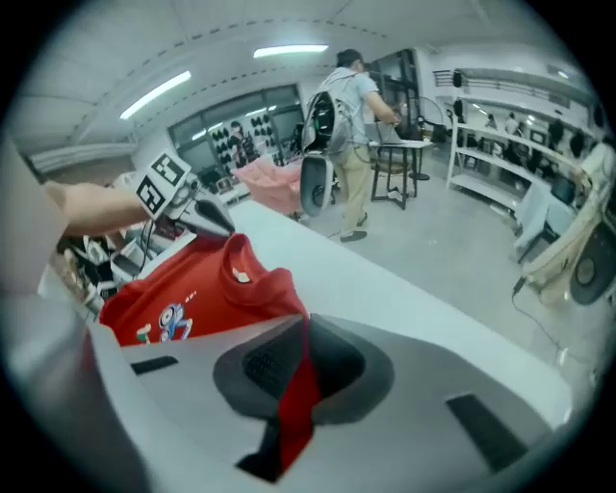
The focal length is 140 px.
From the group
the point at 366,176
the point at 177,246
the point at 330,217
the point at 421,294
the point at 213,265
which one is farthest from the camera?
the point at 330,217

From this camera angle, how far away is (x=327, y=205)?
2037 millimetres

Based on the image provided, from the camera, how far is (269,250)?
240mm

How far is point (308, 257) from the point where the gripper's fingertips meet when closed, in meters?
0.103

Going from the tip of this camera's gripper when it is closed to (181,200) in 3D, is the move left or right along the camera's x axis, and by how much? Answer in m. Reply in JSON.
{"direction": "left", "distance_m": 0.205}

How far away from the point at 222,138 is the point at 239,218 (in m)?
4.256

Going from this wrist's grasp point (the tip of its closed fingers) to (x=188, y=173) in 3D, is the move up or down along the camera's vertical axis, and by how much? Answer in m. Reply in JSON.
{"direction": "up", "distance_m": 0.178}

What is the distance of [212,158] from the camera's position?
10.343 ft

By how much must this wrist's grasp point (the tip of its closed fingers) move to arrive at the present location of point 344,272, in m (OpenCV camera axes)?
(0.052, -0.019, 0.063)

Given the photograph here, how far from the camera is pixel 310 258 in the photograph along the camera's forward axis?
7.92 inches

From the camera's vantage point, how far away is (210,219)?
0.801 ft

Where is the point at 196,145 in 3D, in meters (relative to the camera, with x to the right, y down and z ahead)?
(-2.881, -2.578, 2.831)

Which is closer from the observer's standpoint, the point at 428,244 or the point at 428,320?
the point at 428,320

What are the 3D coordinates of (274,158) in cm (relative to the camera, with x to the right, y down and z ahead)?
(-91.0, -245.2, 375.8)

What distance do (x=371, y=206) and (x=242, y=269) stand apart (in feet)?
6.196

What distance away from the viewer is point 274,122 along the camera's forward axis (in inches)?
127.68

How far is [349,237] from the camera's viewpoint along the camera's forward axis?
1.368 meters

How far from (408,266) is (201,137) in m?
4.943

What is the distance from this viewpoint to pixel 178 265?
22.0 centimetres

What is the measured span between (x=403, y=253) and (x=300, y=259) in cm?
123.1

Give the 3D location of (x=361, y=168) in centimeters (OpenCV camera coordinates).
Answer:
(43.5, -59.6, 103.8)

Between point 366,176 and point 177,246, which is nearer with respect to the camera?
point 177,246

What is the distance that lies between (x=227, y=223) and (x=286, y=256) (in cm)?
15.0

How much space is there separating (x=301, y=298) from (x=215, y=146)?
4587mm

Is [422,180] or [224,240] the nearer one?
[224,240]

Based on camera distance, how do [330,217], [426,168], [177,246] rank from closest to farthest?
[177,246] → [330,217] → [426,168]

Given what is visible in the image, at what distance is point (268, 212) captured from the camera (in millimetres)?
368
